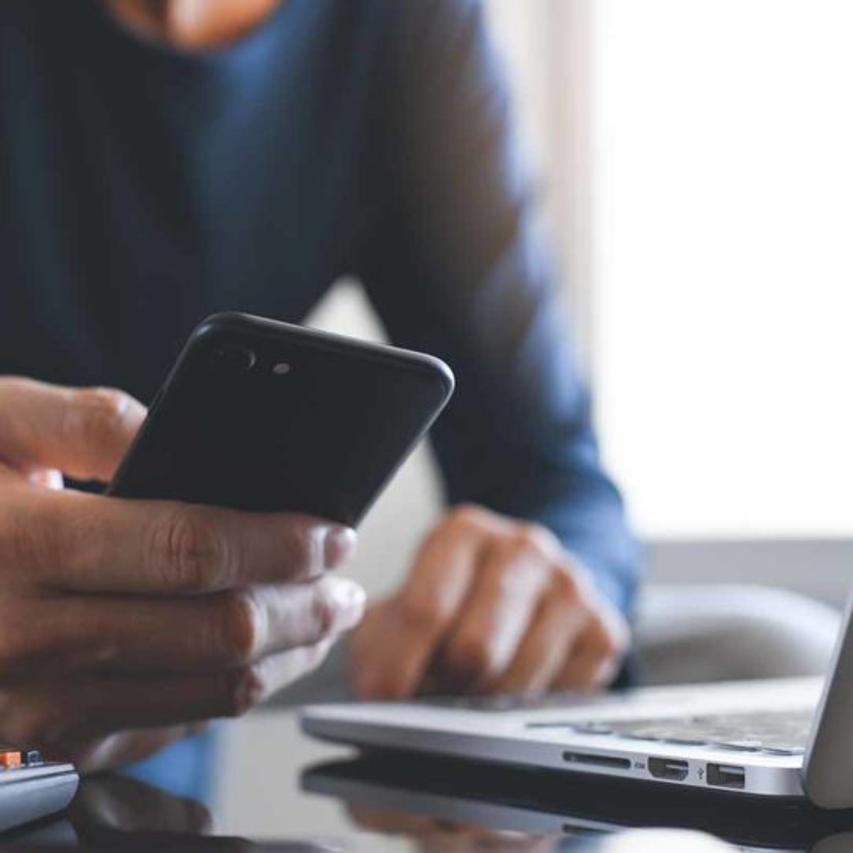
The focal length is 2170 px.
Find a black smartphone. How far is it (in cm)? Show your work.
Location: (281, 420)
Edge pixels: (134, 442), (448, 398)
Size in pixels = sqrt((448 - 134)**2 + (442 - 398)**2) = 317 px
Real size ~ 8.8 cm
Distance from the camera = focal length * real size / size in pixels = 2170 * 8.8 / 317 = 60.2 cm
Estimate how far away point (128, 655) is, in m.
0.633
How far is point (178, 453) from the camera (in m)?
0.595
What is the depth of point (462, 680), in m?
0.892
